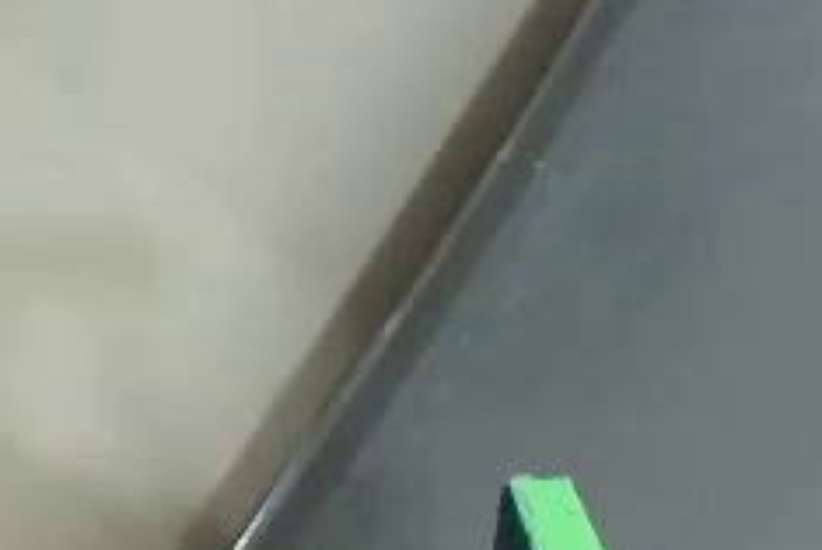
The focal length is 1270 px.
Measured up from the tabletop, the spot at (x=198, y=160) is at 0.000 meters.
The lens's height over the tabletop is 0.251 meters.
